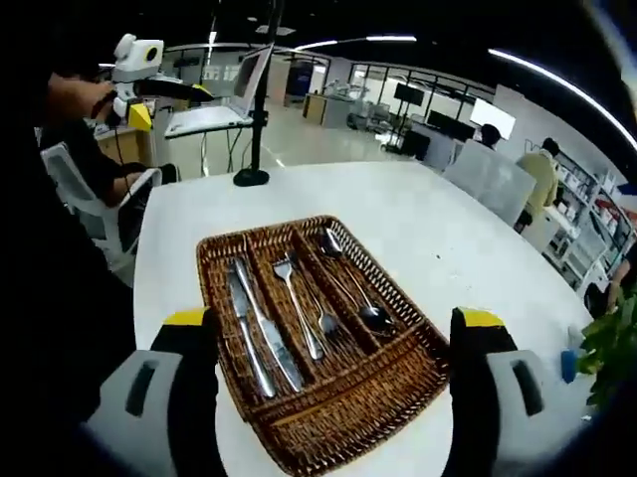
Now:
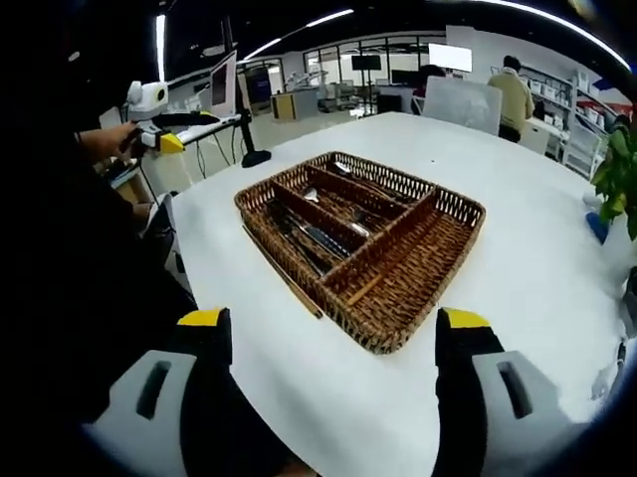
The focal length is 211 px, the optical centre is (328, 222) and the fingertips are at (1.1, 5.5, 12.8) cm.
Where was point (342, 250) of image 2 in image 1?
[291, 367]
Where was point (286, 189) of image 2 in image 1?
[257, 258]
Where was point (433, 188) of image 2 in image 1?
[420, 321]
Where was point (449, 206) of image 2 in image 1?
[427, 341]
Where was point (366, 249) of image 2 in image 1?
[314, 389]
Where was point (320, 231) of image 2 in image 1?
[276, 330]
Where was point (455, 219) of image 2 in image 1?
[428, 353]
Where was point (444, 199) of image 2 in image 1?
[426, 333]
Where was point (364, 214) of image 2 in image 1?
[334, 323]
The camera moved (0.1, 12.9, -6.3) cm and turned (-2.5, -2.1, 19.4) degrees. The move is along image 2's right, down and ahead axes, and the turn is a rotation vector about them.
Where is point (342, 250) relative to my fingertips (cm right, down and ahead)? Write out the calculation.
Same point in image 1: (291, 367)
Lens distortion: too large to triangulate
Depth by eye ≈ 28.3 cm
Right of the camera = (x − centre x) × depth ÷ focal length = (342 − 328) × 28.3 ÷ 211 = 1.9 cm
Down from the camera = (y − centre y) × depth ÷ focal length = (250 − 222) × 28.3 ÷ 211 = 3.8 cm
From the fingertips = (right, down, depth) − fingertips = (1.9, 3.8, 28.3) − (1.1, 5.5, 12.8) = (0.8, -1.7, 15.5) cm
Between the fingers? no
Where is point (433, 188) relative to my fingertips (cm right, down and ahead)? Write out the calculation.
Same point in image 1: (420, 321)
Lens distortion: too large to triangulate
Depth by eye ≈ 30.5 cm
Right of the camera ≈ 16.7 cm
Down from the camera ≈ -5.5 cm
From the fingertips = (right, down, depth) − fingertips = (16.7, -5.5, 30.5) − (1.1, 5.5, 12.8) = (15.6, -11.0, 17.7) cm
Between the fingers? no
